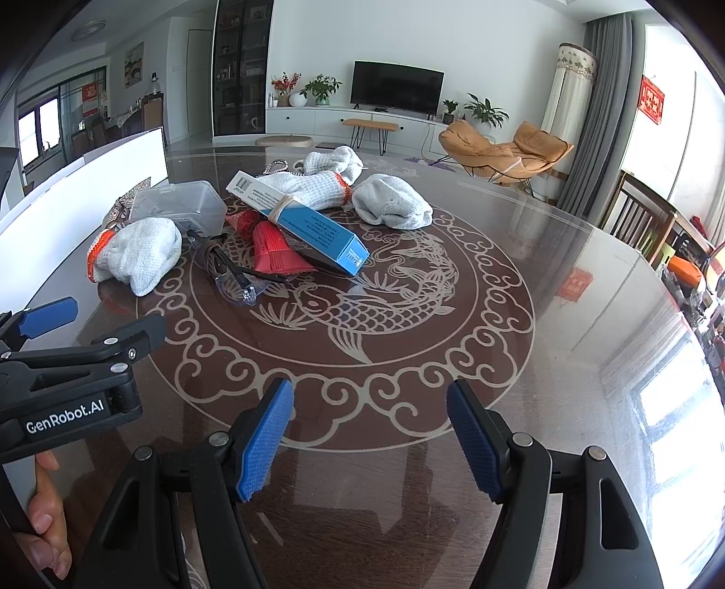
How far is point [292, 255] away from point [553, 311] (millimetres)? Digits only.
229
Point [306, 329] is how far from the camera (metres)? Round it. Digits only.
0.17
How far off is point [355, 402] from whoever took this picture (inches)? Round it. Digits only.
6
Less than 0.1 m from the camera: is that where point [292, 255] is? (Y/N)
N
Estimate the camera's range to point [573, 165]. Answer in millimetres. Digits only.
1770
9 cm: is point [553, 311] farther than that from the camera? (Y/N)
Y
